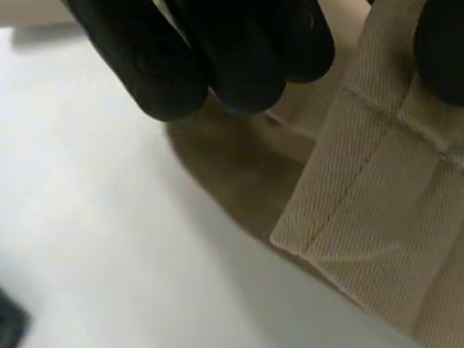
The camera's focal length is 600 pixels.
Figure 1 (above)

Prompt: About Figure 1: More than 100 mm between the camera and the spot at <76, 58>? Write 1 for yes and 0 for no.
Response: 1

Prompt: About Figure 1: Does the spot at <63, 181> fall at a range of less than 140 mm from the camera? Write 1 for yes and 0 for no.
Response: 0

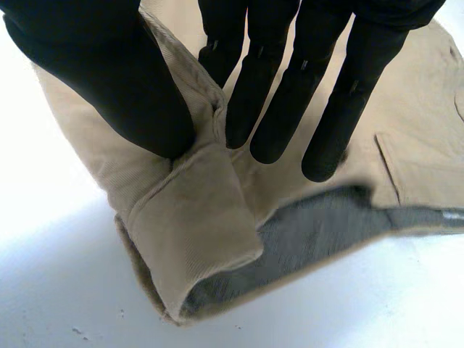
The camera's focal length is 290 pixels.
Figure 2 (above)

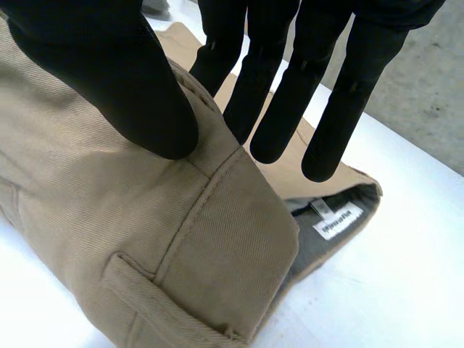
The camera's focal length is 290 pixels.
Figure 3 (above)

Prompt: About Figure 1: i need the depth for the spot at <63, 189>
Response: around 261 mm

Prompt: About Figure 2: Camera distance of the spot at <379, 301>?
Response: around 167 mm

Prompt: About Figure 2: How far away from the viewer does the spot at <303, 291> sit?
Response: around 152 mm

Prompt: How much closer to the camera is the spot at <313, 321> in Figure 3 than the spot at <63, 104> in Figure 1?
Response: 105 mm

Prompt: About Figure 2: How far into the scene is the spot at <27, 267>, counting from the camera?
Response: around 113 mm

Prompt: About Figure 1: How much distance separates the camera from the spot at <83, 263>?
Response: around 236 mm

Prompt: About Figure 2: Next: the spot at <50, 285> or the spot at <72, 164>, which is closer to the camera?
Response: the spot at <50, 285>

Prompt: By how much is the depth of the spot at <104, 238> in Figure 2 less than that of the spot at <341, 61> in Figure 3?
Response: 508 mm

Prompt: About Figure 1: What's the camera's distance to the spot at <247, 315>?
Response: around 202 mm

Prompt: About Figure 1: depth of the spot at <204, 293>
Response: around 211 mm

